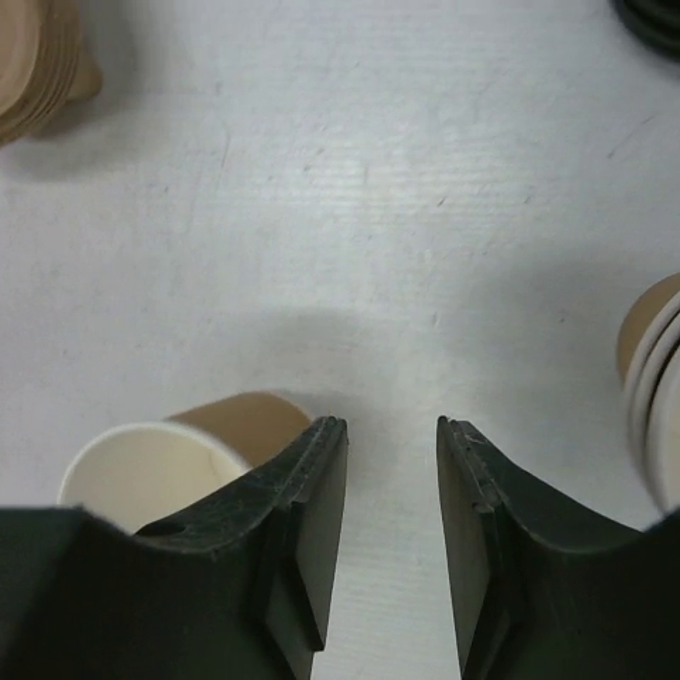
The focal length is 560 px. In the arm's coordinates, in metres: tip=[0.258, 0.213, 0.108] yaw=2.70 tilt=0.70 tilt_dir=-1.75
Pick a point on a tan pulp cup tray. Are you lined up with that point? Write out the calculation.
Tan pulp cup tray: pixel (17, 63)
Going straight down, the gripper lands at: (435, 335)
Error right in the picture ≈ -0.149 m
Error up in the picture ≈ 0.107 m
Picture right, in the arm's axes = (cos(yaw), sin(yaw)) = (cos(2.70), sin(2.70)) = (-0.904, 0.427)
Picture up, in the arm's axes = (-sin(yaw), cos(yaw)) = (-0.427, -0.904)
Move = error right × picture right + error up × picture up = -0.149 × (-0.904, 0.427) + 0.107 × (-0.427, -0.904) = (0.089, -0.160) m
New position = tip + move = (0.258, 0.213) + (0.089, -0.160) = (0.347, 0.053) m
Length of the move = √(0.089² + (-0.160)²) = 0.183 m
Lined up (within 0.02 m)? 0.183 ≥ 0.02, so no
